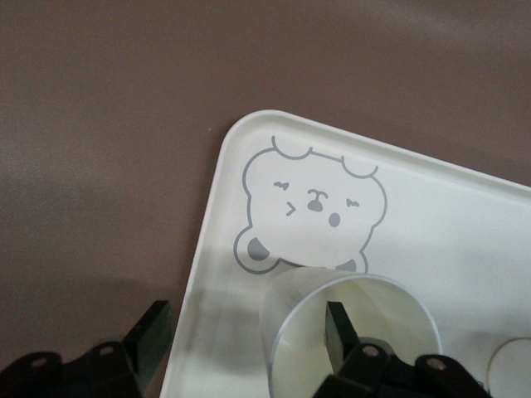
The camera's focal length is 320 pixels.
<question>quick check: gripper to the left of the tray at column 310, row 194? True or false?</question>
<answer>true</answer>
<question>where is the cup at column 384, row 313 relative to the tray at column 310, row 194 in camera left/right, up/down, forward/back terms?</question>
<answer>3.5 cm to the right, 6.6 cm down and 4.1 cm back</answer>
